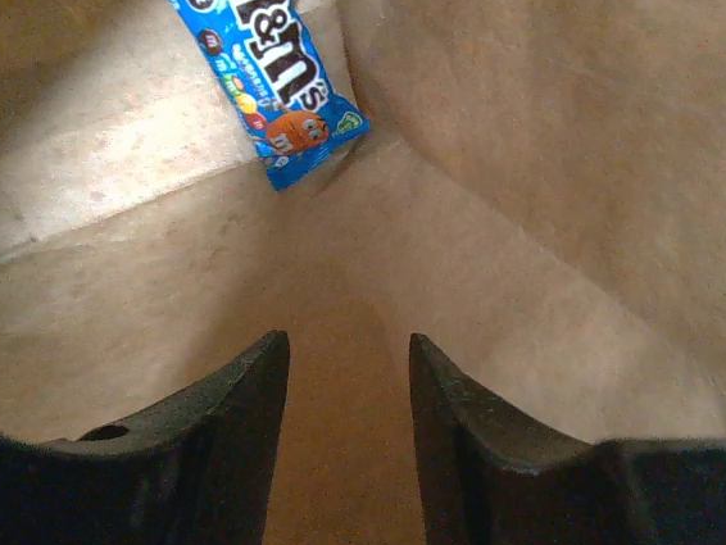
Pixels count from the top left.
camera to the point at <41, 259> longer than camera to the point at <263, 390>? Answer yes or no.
Yes
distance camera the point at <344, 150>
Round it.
11 inches
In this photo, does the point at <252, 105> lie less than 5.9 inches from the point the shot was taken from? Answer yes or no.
No
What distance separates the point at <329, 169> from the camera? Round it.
11 inches
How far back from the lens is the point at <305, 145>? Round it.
10 inches
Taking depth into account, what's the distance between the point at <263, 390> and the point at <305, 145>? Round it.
7 inches
